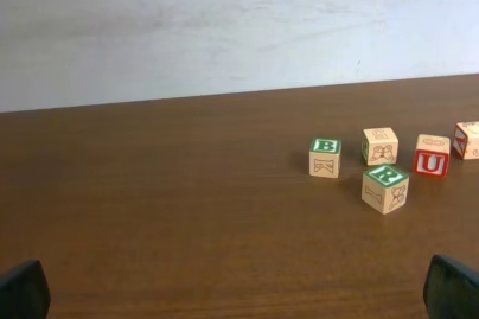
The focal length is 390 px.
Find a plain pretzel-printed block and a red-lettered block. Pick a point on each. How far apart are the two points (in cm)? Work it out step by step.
Plain pretzel-printed block: pixel (378, 136), depth ~ 40.8 cm
Red-lettered block: pixel (434, 147), depth ~ 37.9 cm
Gap in the image plane ~ 4.6 cm
Depth gap = 40.8 - 37.9 = 2.9 cm
Distance = sqrt(gap in the image plane**2 + depth gap**2) = sqrt(4.6**2 + 2.9**2) = 5.4 cm
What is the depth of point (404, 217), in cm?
34.3
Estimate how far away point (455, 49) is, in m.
0.580
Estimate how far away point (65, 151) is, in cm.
51.9
